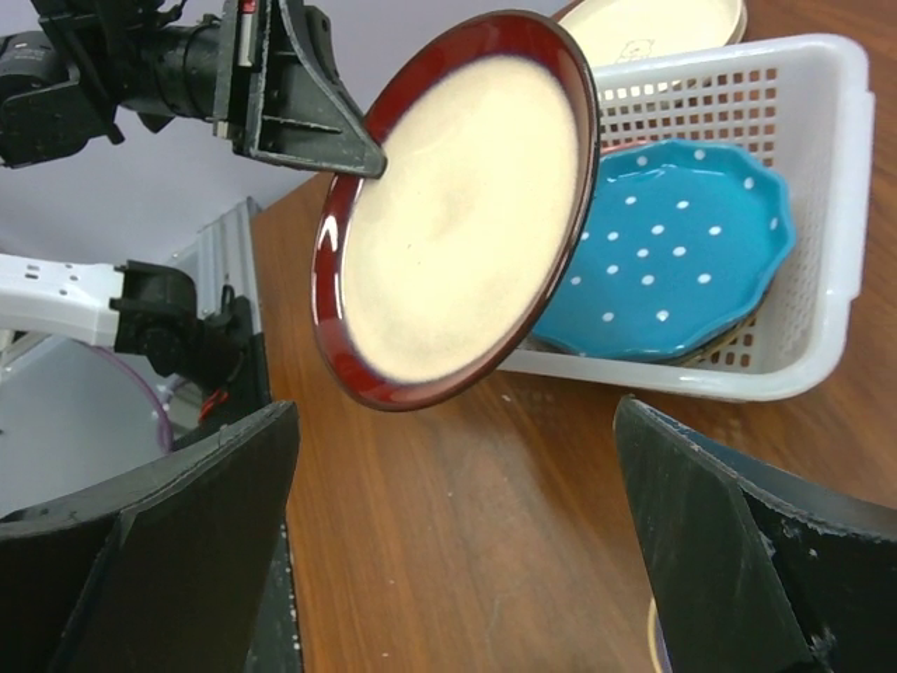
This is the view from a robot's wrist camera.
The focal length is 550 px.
- fingertip-to-red-rimmed plate located at [527, 35] lateral offset (centimeters; count right as positive): 3
- the small patterned bowl located at [690, 234] z-depth (centimeters): 38
- hand lateral shift for the small patterned bowl located at [690, 234] (centimeters; count right as positive): 16
- the red-rimmed plate located at [527, 35] camera depth (centimeters): 25
